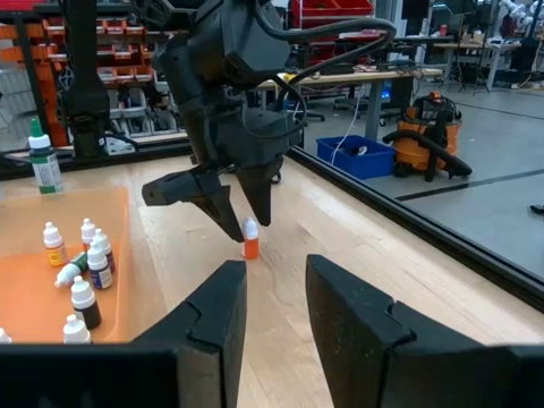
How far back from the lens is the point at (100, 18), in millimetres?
Relative to the camera, the point at (100, 18) sits at a depth of 1973 mm.
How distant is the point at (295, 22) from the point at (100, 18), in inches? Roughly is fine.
The estimated distance from the point at (295, 22) to the point at (100, 18) is 79 in.
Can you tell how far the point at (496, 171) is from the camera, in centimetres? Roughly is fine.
The point at (496, 171) is at a depth of 284 cm.
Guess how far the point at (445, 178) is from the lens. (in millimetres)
In camera coordinates, the point at (445, 178) has a depth of 2769 mm.
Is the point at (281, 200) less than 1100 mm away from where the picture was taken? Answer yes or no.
yes
